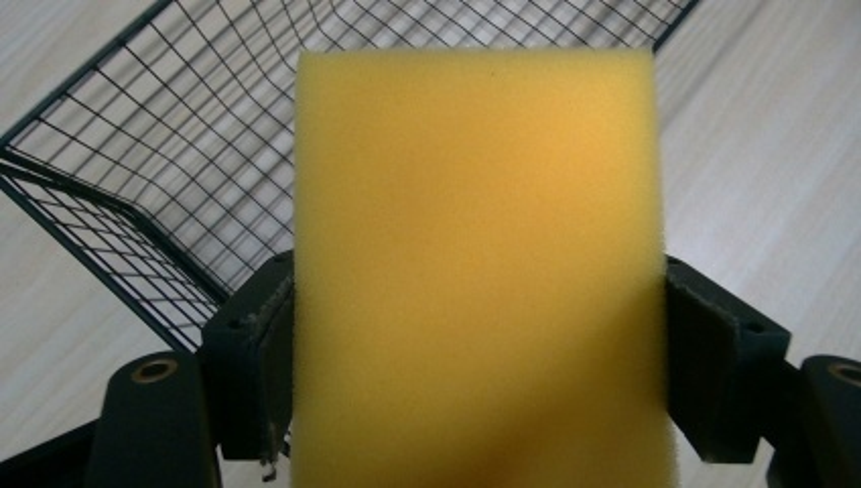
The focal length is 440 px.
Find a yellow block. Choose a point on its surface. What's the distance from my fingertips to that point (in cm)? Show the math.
Where the fingertips would meet: pixel (468, 273), depth ≈ 11.4 cm
Yellow block: pixel (480, 251), depth ≈ 7.7 cm
Forward = object depth − fingertip depth = 7.7 − 11.4 = -3.7 cm
Right of the fingertips ≈ -0.1 cm
Down from the fingertips ≈ -0.6 cm
Distance = √(forward² + right² + down²) = √((-3.7)² + (-0.1)² + (-0.6)²) = 3.7 cm
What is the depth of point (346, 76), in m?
0.08
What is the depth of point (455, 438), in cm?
7.5
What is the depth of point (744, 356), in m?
0.07
